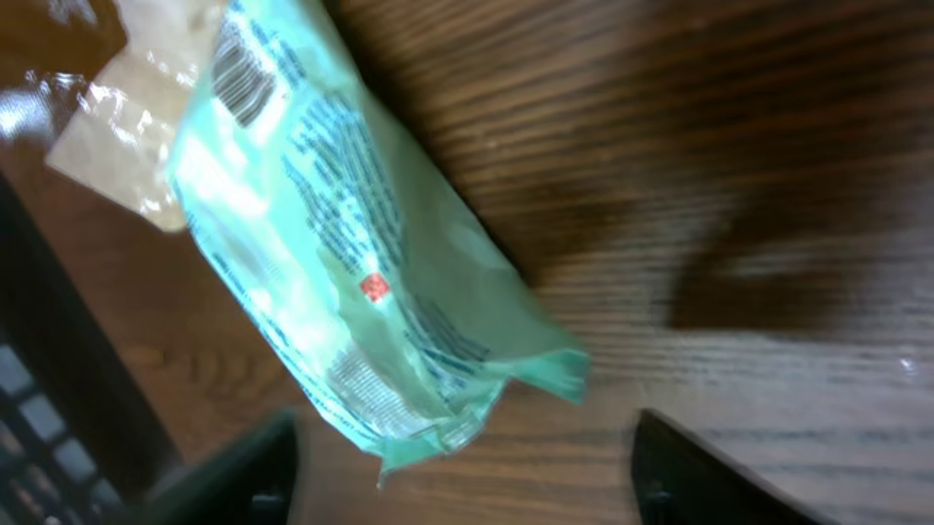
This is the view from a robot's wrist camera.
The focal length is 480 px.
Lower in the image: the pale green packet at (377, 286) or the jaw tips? the jaw tips
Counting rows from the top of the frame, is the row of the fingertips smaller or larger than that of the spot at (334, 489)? smaller
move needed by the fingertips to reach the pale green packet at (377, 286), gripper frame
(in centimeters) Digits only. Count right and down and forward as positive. (-1.8, -2.5, 1.6)
